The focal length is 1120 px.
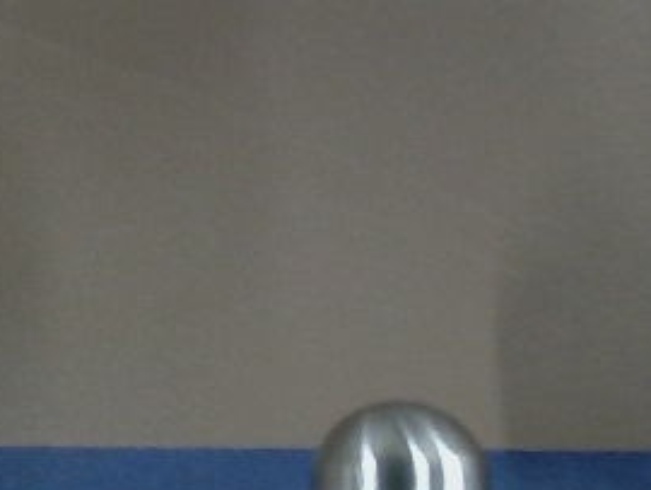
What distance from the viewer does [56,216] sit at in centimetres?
20.4

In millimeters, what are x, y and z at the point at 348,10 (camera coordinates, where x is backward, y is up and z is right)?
(-199, 41, 4)

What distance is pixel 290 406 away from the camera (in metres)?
0.195

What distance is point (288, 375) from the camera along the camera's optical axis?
19.5 cm

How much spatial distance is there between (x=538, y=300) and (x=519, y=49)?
4.3 cm

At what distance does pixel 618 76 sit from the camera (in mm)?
191

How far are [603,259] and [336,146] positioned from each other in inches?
1.97

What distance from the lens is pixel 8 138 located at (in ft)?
0.678

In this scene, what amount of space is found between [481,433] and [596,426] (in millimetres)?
19

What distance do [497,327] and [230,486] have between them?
5.4 cm

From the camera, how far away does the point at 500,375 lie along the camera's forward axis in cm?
19.0

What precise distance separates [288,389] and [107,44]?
0.071m

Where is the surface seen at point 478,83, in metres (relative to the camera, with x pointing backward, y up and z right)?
(-0.195, 0.028, 0.026)

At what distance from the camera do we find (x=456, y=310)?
192 mm

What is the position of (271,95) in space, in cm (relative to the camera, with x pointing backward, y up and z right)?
(-20.0, 2.7, -1.0)

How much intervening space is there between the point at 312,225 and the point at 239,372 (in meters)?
0.029

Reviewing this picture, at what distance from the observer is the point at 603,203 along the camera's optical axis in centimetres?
19.0

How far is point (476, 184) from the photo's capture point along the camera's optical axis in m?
0.193
